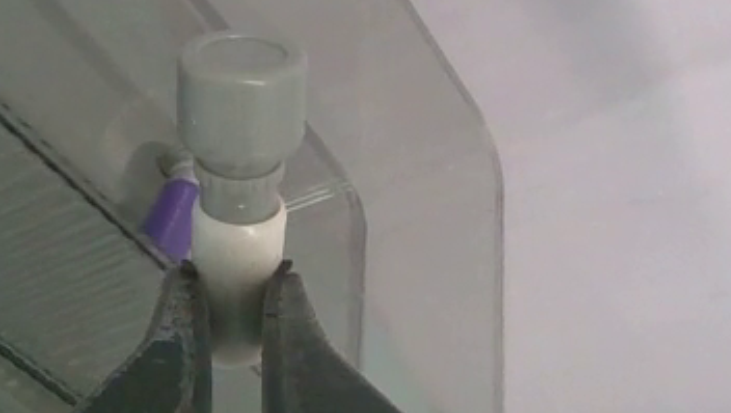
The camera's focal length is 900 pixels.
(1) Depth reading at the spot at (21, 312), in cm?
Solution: About 17.3 cm.
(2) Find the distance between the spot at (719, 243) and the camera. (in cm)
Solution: 53.9 cm.
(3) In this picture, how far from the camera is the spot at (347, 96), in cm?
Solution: The spot at (347, 96) sits about 35.0 cm away.
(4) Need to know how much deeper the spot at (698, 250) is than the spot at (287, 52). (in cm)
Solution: 41.6 cm, approximately.
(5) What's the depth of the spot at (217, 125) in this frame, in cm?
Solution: About 12.3 cm from the camera.
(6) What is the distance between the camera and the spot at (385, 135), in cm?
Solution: 36.1 cm from the camera.
